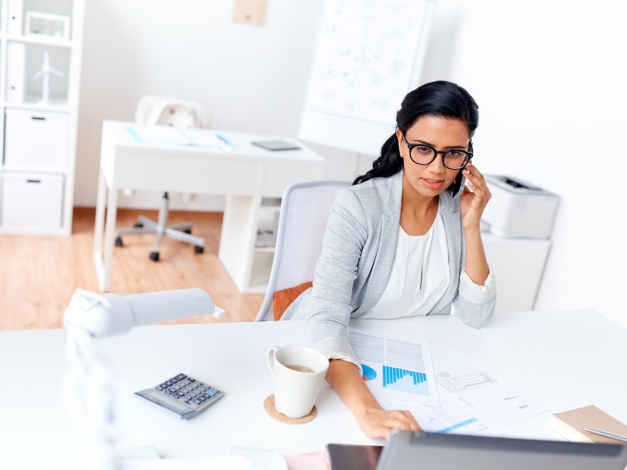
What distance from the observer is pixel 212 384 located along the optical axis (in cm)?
99

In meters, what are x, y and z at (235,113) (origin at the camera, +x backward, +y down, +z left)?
(-4.23, -0.88, 0.56)

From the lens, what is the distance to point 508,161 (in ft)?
9.68

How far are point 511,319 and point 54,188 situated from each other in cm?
285

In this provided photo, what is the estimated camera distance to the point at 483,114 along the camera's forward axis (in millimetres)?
3181

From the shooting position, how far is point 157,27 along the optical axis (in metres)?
3.86

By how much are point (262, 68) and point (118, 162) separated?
178cm

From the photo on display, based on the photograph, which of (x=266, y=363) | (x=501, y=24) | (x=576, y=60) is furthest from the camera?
(x=501, y=24)

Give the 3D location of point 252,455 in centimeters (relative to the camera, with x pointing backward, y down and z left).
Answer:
(-83, 31, 9)

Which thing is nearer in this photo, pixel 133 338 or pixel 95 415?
pixel 95 415

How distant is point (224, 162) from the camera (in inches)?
114

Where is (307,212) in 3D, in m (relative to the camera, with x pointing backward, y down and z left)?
(-1.52, -0.06, 0.01)

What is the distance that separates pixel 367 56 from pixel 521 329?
2.49m

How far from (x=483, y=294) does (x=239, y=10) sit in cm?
321

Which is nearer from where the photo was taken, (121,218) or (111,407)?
(111,407)

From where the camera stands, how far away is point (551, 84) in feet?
8.78

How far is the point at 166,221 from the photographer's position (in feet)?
11.8

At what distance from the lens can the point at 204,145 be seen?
2922 millimetres

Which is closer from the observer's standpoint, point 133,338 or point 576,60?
point 133,338

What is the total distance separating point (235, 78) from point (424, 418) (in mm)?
3552

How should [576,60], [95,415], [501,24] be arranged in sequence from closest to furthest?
[95,415] < [576,60] < [501,24]

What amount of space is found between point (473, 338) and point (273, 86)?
327 cm

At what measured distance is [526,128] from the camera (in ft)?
9.26
